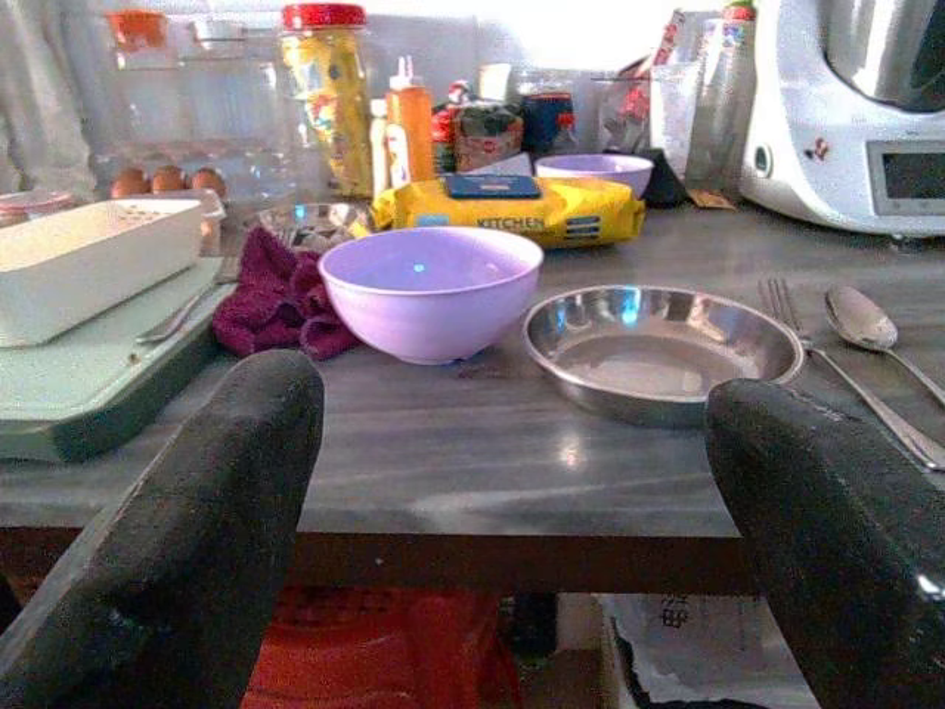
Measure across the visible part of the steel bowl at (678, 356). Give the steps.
True size ≈ 14.4 cm
Edges: (530, 356), (803, 356)
Apparent size = 803 - 530 = 273 px
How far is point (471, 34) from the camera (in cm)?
81.6
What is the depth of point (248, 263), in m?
0.44
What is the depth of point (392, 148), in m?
0.67
